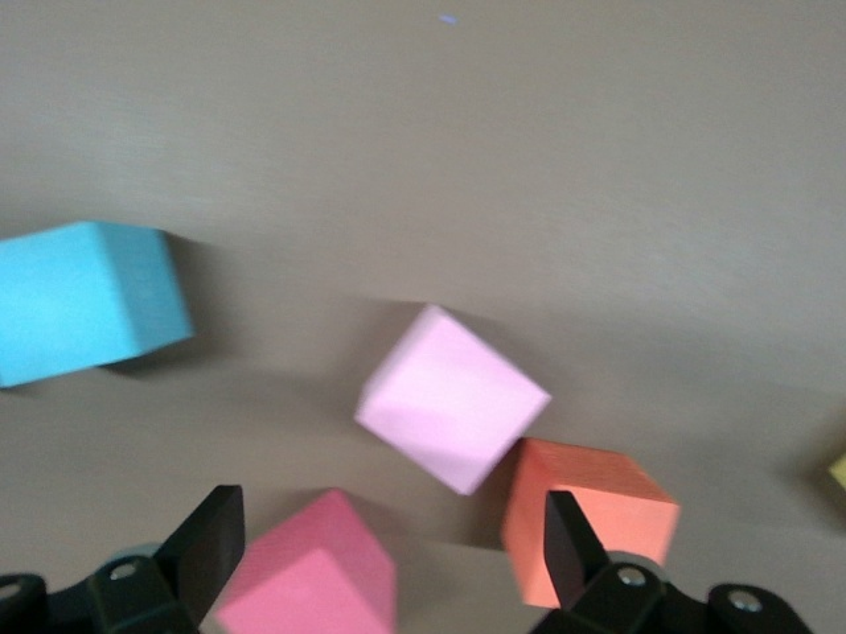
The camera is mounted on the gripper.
pointing at the pink cube seen at (444, 399): required horizontal and vertical move
Answer: Just 1.8cm to the right and 2.4cm up.
Going 2.8cm along the direction the fingers point: short of the orange block still? Return a boolean.
Answer: True
What left-right shift would put the TCP in line with the orange block?
Answer: Just about 10.3cm to the right.
Give the along-axis distance from the fingertip plane to the pink cube seen at (444, 399).
Answer: 5.9cm in the pointing direction.
